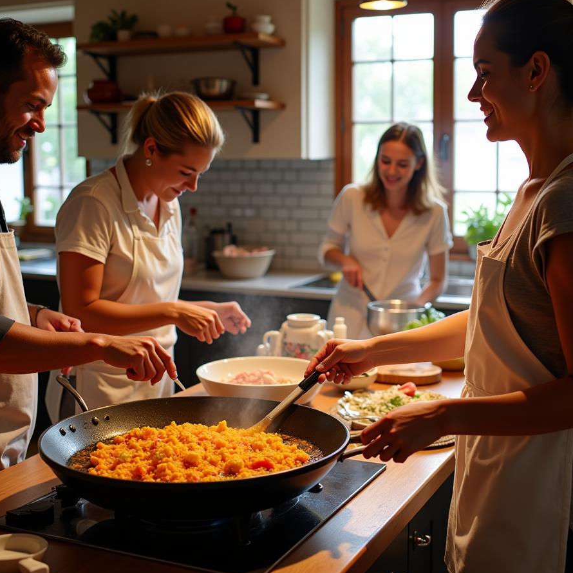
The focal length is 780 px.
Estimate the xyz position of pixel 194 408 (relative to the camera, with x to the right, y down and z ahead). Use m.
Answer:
(-0.22, 0.29, 1.89)

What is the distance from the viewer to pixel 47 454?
4.69 feet

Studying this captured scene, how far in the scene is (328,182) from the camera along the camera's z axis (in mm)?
5102

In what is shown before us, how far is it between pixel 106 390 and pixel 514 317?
1571 mm

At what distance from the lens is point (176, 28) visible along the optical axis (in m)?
4.73

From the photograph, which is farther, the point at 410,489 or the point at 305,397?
the point at 305,397

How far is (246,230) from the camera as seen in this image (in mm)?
5325

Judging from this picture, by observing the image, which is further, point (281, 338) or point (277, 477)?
point (281, 338)

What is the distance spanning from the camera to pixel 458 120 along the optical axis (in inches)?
188

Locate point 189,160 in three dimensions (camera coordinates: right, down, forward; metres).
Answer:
(-0.32, -0.42, 2.61)

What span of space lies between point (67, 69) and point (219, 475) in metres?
5.14

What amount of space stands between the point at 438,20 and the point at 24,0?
2.87 m

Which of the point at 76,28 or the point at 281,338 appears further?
the point at 76,28

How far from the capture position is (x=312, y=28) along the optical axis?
465 centimetres

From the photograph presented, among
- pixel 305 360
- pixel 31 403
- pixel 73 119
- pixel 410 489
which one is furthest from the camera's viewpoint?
pixel 73 119

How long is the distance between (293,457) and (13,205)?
530cm

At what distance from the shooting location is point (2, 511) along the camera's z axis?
155cm

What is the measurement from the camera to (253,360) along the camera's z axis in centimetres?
249

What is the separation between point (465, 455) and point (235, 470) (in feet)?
1.61

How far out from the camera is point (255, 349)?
4.56 m

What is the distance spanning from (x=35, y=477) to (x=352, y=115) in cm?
377

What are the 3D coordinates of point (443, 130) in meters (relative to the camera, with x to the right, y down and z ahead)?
(0.97, -0.96, 4.81)

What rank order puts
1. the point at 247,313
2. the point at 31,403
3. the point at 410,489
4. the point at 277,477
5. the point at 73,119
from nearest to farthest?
the point at 277,477, the point at 410,489, the point at 31,403, the point at 247,313, the point at 73,119
